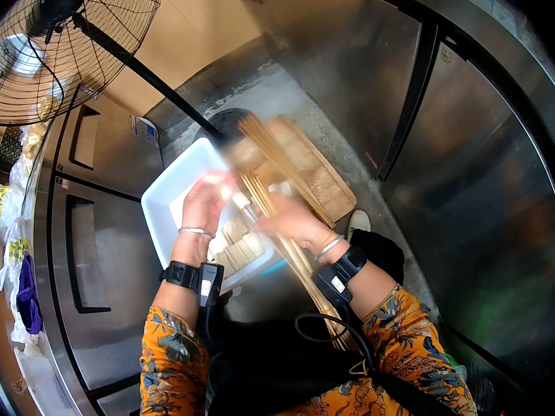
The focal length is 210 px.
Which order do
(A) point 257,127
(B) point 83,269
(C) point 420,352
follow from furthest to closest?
1. (A) point 257,127
2. (B) point 83,269
3. (C) point 420,352

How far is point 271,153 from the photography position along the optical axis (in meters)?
0.55

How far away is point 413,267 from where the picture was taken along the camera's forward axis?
72.5cm

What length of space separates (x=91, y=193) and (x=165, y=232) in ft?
0.96

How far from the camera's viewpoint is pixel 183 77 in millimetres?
875

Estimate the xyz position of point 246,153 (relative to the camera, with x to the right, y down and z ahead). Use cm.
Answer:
(-8.5, -15.0, 57.1)

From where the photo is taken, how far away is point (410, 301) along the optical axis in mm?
259

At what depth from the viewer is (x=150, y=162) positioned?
2.802 feet

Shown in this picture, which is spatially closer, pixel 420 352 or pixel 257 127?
pixel 420 352

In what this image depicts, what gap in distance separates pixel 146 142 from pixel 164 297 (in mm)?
882

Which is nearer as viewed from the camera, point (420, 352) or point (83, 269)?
point (420, 352)

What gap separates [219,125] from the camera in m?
1.05

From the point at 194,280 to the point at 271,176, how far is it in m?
0.34

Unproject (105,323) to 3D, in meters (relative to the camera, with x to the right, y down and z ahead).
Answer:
(-0.459, 0.311, 0.369)

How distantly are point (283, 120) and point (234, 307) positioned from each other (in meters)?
0.82

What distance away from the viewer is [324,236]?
308 mm

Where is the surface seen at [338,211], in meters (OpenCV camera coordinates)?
(0.141, 0.008, 0.482)

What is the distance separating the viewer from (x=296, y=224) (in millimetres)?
320

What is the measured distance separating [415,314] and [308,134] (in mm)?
883

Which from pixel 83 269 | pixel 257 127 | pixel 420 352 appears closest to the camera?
pixel 420 352

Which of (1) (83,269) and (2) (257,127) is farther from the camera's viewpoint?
(2) (257,127)

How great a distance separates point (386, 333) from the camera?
243mm

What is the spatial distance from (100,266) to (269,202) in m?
0.47
